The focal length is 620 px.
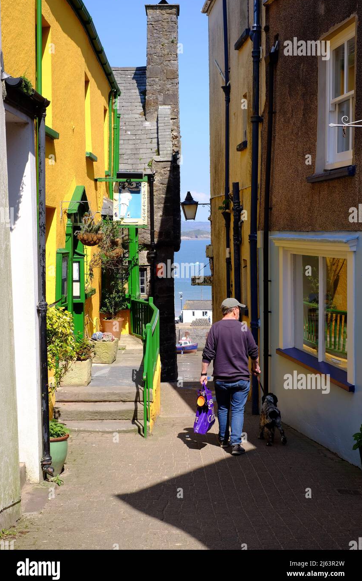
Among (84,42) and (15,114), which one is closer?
(15,114)

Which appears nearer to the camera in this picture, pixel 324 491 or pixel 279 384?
pixel 324 491

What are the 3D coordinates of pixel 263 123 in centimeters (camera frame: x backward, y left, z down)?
(-1025, -136, -275)

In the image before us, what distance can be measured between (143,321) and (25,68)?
6900 mm

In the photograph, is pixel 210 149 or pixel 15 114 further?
pixel 210 149

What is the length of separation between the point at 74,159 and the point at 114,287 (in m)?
4.72

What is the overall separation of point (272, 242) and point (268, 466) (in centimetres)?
401

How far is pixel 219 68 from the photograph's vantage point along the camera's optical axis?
15733 mm

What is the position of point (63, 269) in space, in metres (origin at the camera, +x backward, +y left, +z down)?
(-9.23, 1.75, -0.30)

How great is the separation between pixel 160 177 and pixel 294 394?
11052 millimetres

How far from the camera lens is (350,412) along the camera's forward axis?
274 inches

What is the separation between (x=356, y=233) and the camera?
6748 millimetres

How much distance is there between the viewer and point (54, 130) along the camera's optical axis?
28.6 ft

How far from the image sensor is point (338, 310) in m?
7.68

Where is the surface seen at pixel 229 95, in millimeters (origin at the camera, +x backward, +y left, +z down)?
(-14115, -1110, -4430)

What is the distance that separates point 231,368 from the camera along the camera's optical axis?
24.1 feet

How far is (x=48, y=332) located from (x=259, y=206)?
507 centimetres

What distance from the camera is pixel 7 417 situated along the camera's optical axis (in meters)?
5.04

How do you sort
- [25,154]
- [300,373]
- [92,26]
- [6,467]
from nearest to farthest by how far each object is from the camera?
[6,467]
[25,154]
[300,373]
[92,26]

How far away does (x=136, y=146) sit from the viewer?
18.3 meters

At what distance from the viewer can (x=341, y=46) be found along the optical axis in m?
7.48

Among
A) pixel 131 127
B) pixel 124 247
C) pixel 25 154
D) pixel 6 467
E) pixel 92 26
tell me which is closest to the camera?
pixel 6 467
